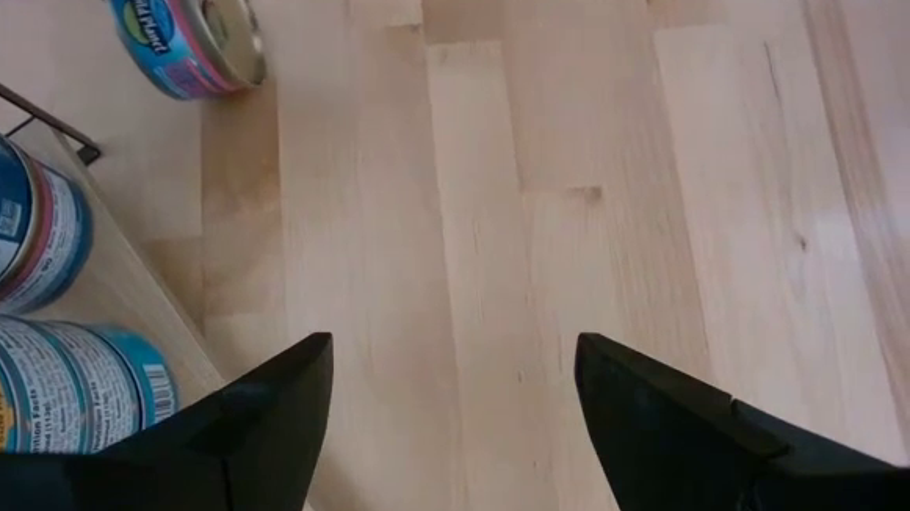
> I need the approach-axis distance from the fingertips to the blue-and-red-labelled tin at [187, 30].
156 mm
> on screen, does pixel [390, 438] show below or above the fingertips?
below
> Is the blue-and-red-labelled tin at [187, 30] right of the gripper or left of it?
left
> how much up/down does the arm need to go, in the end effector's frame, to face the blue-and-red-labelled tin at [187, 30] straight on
up by 78 mm
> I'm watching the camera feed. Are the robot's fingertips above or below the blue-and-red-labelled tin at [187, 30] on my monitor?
below
